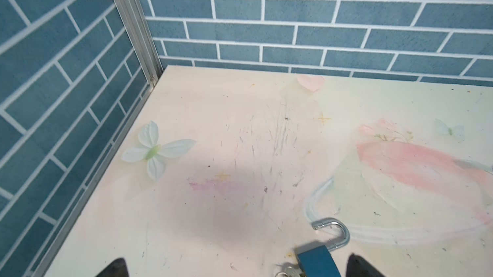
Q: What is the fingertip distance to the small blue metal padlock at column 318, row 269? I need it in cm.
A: 18.8 centimetres.
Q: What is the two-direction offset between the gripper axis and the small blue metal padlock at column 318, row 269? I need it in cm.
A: 9.1 centimetres right, then 13.7 centimetres down.
